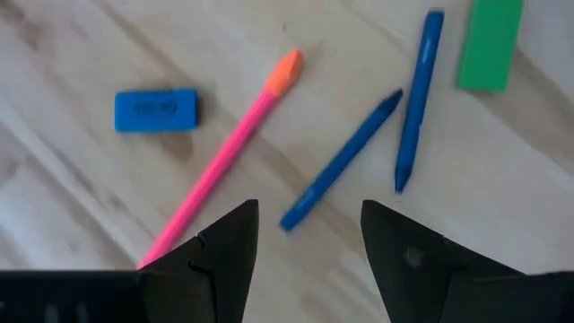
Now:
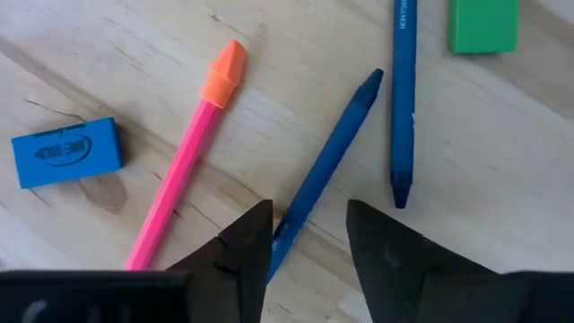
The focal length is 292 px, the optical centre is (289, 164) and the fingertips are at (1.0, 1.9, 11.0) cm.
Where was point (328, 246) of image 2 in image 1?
[339, 215]
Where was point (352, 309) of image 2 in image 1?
[351, 264]
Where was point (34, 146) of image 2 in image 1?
[133, 102]
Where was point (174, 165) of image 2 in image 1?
[233, 137]
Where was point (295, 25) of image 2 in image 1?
[343, 47]
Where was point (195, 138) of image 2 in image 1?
[253, 118]
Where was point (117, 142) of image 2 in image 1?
[195, 109]
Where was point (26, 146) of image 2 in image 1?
[126, 101]
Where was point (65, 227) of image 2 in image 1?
[143, 164]
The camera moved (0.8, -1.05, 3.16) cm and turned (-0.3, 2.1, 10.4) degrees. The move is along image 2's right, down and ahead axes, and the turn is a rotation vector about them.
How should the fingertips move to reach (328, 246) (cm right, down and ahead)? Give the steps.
In image 1: (339, 215)
Lens distortion: small
With the camera's turn undone = (339, 215) rotated by (0.3, -2.1, -10.4) degrees = (336, 204)
Shift in y = 204 - 246 = -42 px
Pixels from centre = 204 - 164 = 40 px
Depth = (focal length * move down - pixels from centre * move ahead) / shift = (292 * (-1.05) - 40 * 3.16) / (-42) = (-306.6 - 126.4) / (-42) = -433 / (-42) = 10.3 cm
Right of the camera = (x - centre x) * depth / focal length = (328 - 289) * 10.3 / 292 = 1.4 cm
Down from the camera = (y - centre y) * depth / focal length = (246 - 164) * 10.3 / 292 = 2.9 cm
Offset = (right, down, depth) - fingertips = (1.4, 2.9, 10.3) - (1.0, 1.9, 11.0) = (0.4, 1.0, -0.7) cm
Between the fingers? yes
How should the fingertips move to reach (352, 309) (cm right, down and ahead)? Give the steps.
In image 1: (351, 264)
Lens distortion: small
With the camera's turn undone = (351, 264) rotated by (0.3, -2.1, -10.4) degrees = (357, 250)
Shift in y = 250 - 309 = -59 px
Pixels from centre = 250 - 164 = 86 px
Depth = (focal length * move down - pixels from centre * move ahead) / shift = (292 * (-1.05) - 86 * 3.16) / (-59) = (-306.6 - 271.76) / (-59) = -578.36 / (-59) = 9.8 cm
Right of the camera = (x - centre x) * depth / focal length = (352 - 289) * 9.8 / 292 = 2.1 cm
Down from the camera = (y - centre y) * depth / focal length = (309 - 164) * 9.8 / 292 = 4.9 cm
Offset = (right, down, depth) - fingertips = (2.1, 4.9, 9.8) - (1.0, 1.9, 11.0) = (1.1, 3.0, -1.2) cm
Between the fingers? no
